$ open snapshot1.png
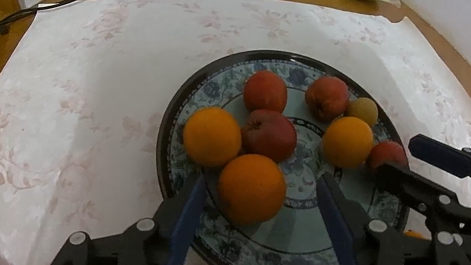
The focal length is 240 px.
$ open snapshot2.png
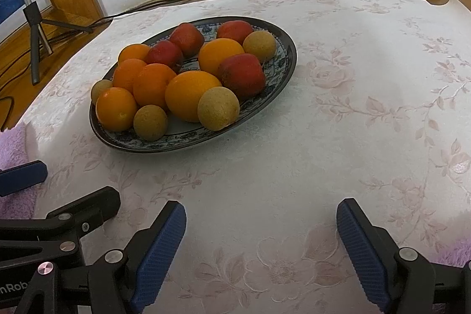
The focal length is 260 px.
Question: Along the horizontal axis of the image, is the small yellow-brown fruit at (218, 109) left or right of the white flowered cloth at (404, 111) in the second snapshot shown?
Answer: Left

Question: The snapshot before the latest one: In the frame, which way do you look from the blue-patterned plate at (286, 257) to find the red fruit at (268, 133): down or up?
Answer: Up

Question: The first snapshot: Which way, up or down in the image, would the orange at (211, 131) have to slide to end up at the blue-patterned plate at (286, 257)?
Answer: Down

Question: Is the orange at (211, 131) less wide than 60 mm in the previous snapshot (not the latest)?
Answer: Yes

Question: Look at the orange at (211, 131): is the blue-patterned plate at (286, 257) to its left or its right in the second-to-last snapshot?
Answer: Right

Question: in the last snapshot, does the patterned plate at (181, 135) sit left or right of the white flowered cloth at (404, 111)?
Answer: Left

